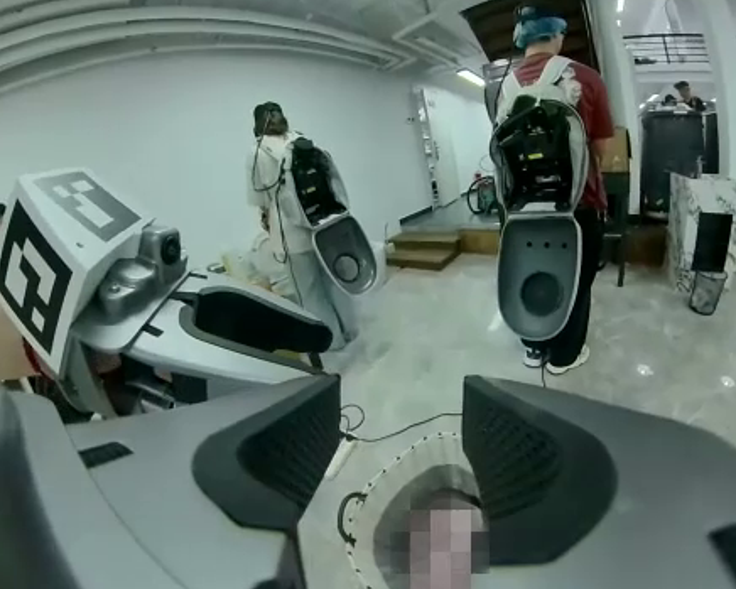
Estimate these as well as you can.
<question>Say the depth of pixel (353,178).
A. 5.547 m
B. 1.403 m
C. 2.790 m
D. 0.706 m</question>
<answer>C</answer>
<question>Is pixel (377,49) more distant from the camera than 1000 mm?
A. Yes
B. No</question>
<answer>A</answer>
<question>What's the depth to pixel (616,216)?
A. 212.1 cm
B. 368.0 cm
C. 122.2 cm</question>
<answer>C</answer>
